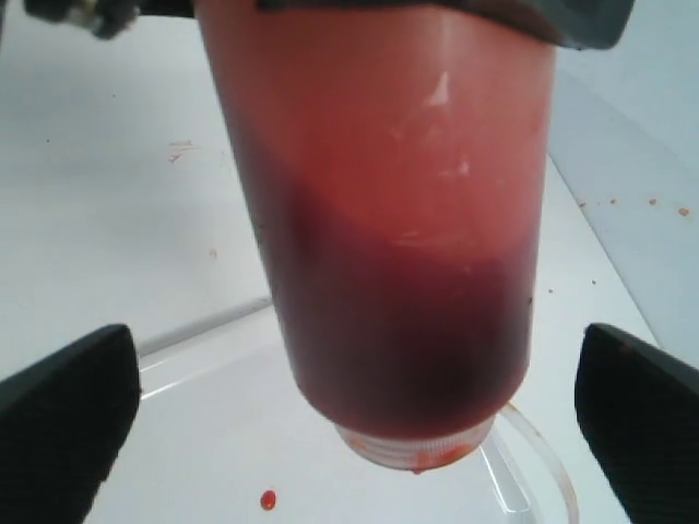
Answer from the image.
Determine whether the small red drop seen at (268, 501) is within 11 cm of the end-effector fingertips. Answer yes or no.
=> no
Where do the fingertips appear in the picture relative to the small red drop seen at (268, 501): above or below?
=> above
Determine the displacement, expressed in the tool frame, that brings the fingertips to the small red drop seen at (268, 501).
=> left by 4.2 cm; down by 15.1 cm; forward by 11.5 cm
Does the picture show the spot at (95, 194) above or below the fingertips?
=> above
